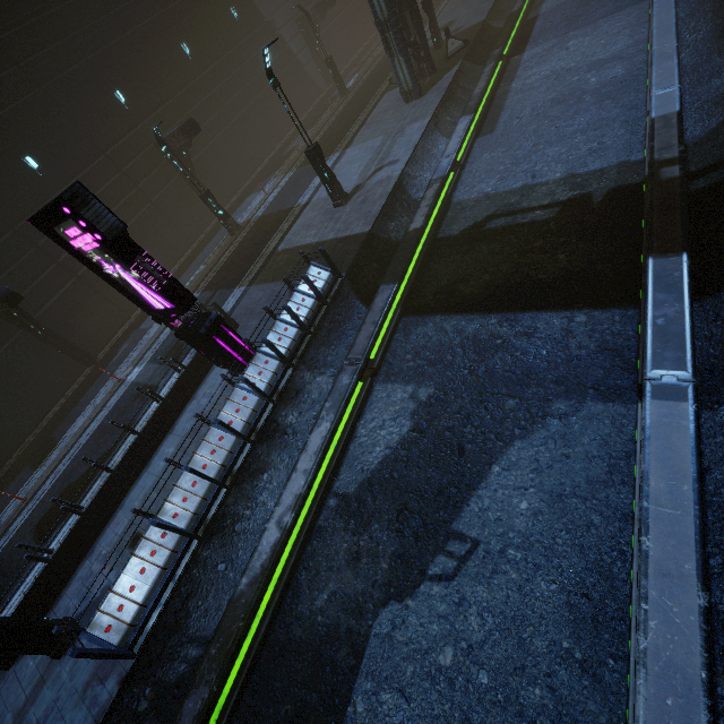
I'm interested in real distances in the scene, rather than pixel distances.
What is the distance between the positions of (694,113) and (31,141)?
84.1 feet

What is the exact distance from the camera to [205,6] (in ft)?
75.0

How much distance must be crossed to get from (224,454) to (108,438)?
7.10 metres

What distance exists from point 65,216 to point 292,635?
9.52 m

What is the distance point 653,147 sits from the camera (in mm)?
9352

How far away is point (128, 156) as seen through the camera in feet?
64.5

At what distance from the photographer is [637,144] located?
1078 centimetres

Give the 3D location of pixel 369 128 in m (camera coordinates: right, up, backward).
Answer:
(0.40, 12.85, -19.91)

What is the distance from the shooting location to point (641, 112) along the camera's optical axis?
11539mm

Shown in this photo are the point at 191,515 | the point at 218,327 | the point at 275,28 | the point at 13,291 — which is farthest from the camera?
the point at 275,28

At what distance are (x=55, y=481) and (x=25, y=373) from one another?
6.96 meters

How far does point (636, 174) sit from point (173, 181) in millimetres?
22861

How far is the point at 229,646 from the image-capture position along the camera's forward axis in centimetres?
689

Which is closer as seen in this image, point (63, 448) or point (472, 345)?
point (472, 345)

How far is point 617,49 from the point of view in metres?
14.6

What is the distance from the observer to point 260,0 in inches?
1036

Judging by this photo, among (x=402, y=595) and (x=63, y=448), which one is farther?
(x=63, y=448)

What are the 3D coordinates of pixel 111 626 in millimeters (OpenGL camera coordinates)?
(-5118, -5396, -7395)

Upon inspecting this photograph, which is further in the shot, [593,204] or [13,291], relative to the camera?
[13,291]

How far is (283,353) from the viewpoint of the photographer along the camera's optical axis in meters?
10.5

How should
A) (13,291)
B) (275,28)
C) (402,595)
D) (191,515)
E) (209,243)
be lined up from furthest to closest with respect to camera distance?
(275,28), (209,243), (13,291), (191,515), (402,595)

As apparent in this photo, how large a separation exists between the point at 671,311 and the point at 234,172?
2653cm

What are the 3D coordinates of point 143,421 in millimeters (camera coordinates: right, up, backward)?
(-7691, -2087, -12719)
